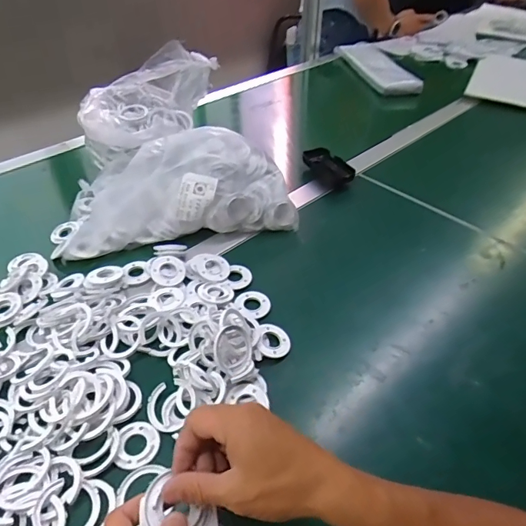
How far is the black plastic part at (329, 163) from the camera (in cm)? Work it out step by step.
Opposite edges: (302, 153), (355, 173)
Actual span: about 10.1 cm
Apparent span = sqrt((355 - 302)^2 + (173 - 153)^2) = 57 px
Focal length: about 430 px
Depth = focal length * actual span / apparent span = 430 * 10.1 / 57 = 76.2 cm
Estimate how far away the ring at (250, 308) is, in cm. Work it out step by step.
Opposite edges: (234, 304), (271, 304)
Actual span: about 4.7 cm
Apparent span = 271 - 234 = 37 px
Depth = focal length * actual span / apparent span = 430 * 4.7 / 37 = 54.6 cm
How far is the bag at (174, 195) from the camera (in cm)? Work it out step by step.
Opposite edges: (53, 251), (298, 217)
Actual span: about 36.1 cm
Apparent span = sqrt((298 - 53)^2 + (251 - 217)^2) = 247 px
Depth = focal length * actual span / apparent span = 430 * 36.1 / 247 = 62.8 cm
